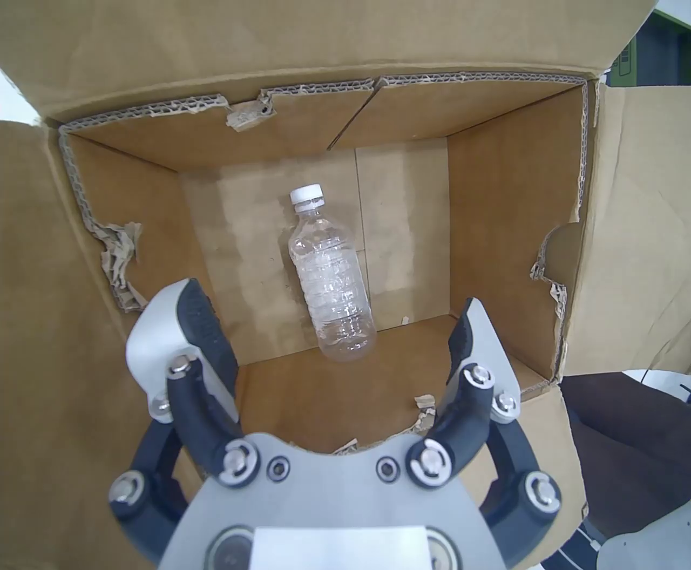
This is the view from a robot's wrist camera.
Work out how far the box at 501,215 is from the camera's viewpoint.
Roughly 0.243 m.

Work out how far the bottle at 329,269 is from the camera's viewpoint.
Roughly 0.256 m.

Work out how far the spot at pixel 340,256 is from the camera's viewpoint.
Roughly 0.258 m.

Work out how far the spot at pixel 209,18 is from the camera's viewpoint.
Roughly 0.088 m.

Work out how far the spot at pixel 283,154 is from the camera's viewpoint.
Roughly 0.241 m.

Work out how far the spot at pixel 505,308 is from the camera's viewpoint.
Roughly 0.258 m.

